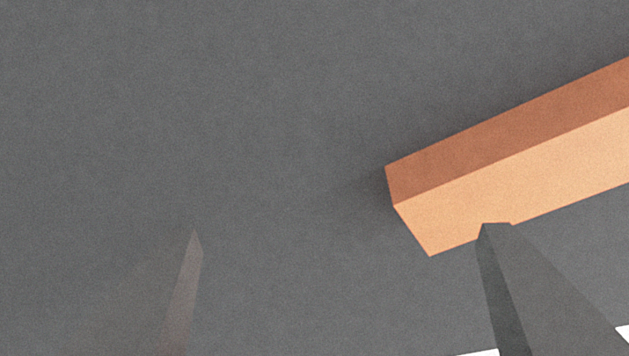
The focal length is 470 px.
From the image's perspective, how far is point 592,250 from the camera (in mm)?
209

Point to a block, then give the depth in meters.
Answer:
[556, 147], 0.140 meters

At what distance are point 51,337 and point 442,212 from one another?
0.670ft

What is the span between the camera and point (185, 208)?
179 millimetres

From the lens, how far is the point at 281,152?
162 mm

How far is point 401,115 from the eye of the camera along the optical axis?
0.502ft

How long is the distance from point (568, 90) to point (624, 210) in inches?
3.09

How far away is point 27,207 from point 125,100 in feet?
0.212

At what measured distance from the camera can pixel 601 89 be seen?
0.139 m

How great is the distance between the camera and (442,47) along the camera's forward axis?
0.137 metres

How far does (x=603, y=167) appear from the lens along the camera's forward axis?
14.6cm

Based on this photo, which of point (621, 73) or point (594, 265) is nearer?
point (621, 73)

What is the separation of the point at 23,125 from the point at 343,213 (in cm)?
11.2

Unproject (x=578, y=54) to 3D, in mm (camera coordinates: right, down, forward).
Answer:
(80, -37, 140)

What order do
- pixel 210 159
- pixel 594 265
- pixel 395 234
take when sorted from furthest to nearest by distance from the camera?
pixel 594 265 > pixel 395 234 > pixel 210 159

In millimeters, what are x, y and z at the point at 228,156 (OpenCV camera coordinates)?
(-29, -7, 162)

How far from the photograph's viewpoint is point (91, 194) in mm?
171
